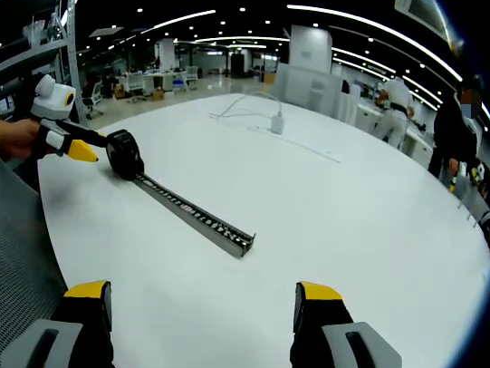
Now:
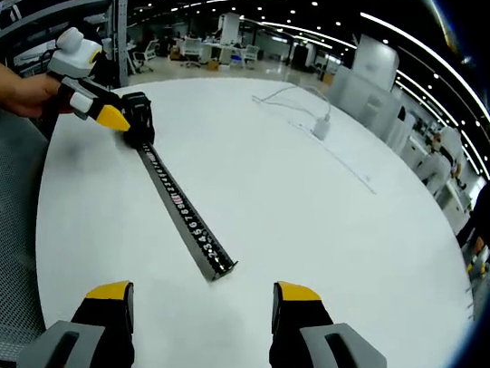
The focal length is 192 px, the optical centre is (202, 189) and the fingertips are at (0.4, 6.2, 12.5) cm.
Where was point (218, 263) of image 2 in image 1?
[240, 241]
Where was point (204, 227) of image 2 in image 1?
[217, 220]
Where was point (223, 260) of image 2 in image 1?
[243, 238]
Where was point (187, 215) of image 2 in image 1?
[200, 216]
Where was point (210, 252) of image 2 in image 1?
[231, 236]
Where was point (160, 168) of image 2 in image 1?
[161, 189]
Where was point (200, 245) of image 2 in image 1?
[221, 233]
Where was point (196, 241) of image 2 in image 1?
[217, 232]
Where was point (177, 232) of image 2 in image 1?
[198, 232]
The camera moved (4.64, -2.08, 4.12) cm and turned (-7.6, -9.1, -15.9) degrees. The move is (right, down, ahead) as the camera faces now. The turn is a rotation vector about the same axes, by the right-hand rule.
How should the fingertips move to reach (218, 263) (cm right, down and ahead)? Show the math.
Same point in image 1: (240, 241)
Lens distortion: small
With the camera's turn undone = (240, 241) rotated by (7.6, 9.1, 15.9) degrees = (258, 229)
Shift in x = 258 - 218 = 40 px
Pixels from centre = 258 - 202 = 56 px
Depth = (focal length * move right - pixels from centre * move ahead) / shift = (192 * 4.64 - 56 * 4.12) / 40 = (890.88 - 230.72) / 40 = 660.16 / 40 = 16.5 cm
Right of the camera ≈ 1.5 cm
Down from the camera ≈ 6.8 cm
From the fingertips = (right, down, depth) - fingertips = (1.5, 6.8, 16.5) - (0.4, 6.2, 12.5) = (1.1, 0.6, 4.0) cm
Between the fingers? no
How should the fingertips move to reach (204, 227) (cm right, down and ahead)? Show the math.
Same point in image 1: (217, 220)
Lens distortion: small
With the camera's turn undone = (217, 220) rotated by (7.6, 9.1, 15.9) degrees = (242, 202)
Shift in x = 242 - 204 = 38 px
Pixels from centre = 242 - 202 = 40 px
Depth = (focal length * move right - pixels from centre * move ahead) / shift = (192 * 4.64 - 40 * 4.12) / 38 = (890.88 - 164.8) / 38 = 726.08 / 38 = 19.1 cm
Right of the camera = (x - centre x) * depth / focal length = (204 - 202) * 19.1 / 192 = 0.2 cm
Down from the camera = (y - centre y) * depth / focal length = (227 - 189) * 19.1 / 192 = 3.8 cm
From the fingertips = (right, down, depth) - fingertips = (0.2, 3.8, 19.1) - (0.4, 6.2, 12.5) = (-0.2, -2.4, 6.6) cm
Between the fingers? no
